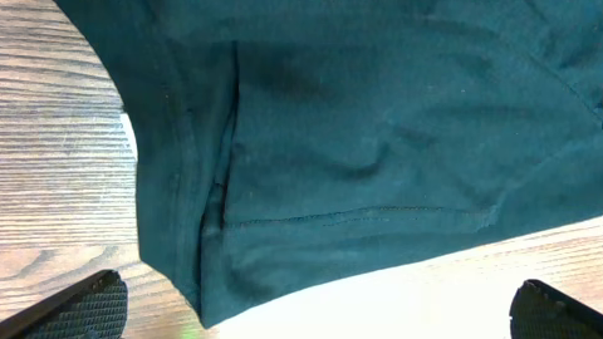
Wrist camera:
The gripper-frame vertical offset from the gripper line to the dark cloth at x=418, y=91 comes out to 1.8 centimeters up.
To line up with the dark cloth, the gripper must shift right.
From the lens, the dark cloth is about 17.3 centimeters away.
